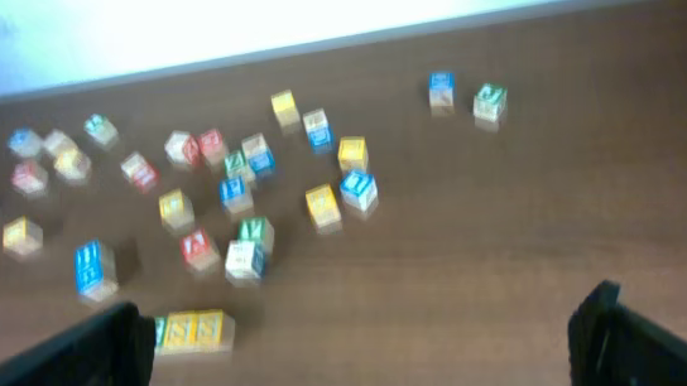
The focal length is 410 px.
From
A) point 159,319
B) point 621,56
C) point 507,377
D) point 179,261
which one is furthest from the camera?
point 621,56

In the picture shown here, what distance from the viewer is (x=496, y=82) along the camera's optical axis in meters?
0.555

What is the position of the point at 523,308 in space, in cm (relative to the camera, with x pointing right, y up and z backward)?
(17.0, -10.9, -38.9)

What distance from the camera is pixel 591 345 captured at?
0.087 meters

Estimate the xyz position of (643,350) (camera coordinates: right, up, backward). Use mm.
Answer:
(53, -28, -73)

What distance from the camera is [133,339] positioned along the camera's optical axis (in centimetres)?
8.6

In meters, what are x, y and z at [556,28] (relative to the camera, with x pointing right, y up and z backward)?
(0.313, 0.242, -0.590)

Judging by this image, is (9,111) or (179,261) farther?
(9,111)

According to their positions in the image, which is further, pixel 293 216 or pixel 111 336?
pixel 293 216

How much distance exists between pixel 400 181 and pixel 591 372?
41.4cm

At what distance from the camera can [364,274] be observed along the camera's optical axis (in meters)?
0.442

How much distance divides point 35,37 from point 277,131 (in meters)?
0.482

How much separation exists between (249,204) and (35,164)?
15.02 inches

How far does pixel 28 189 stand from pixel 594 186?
77.5cm

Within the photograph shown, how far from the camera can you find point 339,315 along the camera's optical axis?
0.422 metres

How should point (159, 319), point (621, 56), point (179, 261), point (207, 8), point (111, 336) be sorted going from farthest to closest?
point (207, 8) > point (621, 56) > point (179, 261) > point (159, 319) > point (111, 336)

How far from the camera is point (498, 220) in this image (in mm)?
444

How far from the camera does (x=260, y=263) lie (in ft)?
1.520

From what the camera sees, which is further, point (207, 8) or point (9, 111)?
point (9, 111)

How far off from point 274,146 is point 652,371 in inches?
21.01

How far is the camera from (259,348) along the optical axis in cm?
42.0

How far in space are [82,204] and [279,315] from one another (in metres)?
0.364

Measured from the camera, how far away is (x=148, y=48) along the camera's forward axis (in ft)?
2.325
